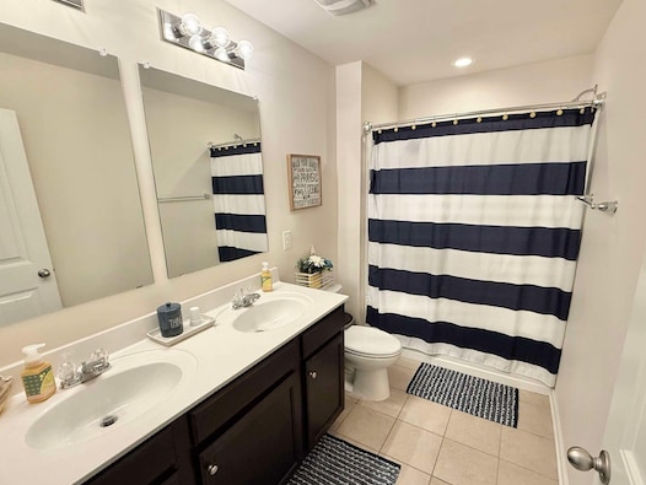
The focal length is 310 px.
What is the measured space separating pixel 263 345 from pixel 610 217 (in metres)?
1.55

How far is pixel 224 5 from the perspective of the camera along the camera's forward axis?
64.5 inches

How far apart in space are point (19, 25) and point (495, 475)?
2693 mm

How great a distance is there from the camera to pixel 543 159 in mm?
1931

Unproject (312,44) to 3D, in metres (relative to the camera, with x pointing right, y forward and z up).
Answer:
(-0.06, 2.09, 1.28)

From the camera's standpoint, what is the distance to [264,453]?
128cm

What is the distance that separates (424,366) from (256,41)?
255 cm

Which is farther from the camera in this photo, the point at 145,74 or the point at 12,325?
the point at 145,74

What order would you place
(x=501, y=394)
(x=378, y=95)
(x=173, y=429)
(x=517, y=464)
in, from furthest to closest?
(x=378, y=95) → (x=501, y=394) → (x=517, y=464) → (x=173, y=429)

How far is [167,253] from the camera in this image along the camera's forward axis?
144cm

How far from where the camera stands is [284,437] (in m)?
1.40

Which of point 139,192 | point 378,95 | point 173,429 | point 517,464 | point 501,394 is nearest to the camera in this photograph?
point 173,429

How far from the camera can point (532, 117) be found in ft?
6.32

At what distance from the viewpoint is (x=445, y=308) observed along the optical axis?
7.86 ft

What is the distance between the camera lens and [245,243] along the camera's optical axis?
1831mm

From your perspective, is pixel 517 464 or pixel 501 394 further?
pixel 501 394

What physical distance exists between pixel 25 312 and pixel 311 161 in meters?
1.71

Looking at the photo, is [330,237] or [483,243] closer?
[483,243]

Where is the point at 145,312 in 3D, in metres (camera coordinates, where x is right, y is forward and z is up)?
(-0.77, 1.37, -0.31)

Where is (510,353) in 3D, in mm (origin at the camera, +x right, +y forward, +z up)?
(1371, 2181, -813)

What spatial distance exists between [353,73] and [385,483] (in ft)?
8.60

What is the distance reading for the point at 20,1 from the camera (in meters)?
1.04

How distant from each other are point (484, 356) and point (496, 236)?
3.08 ft
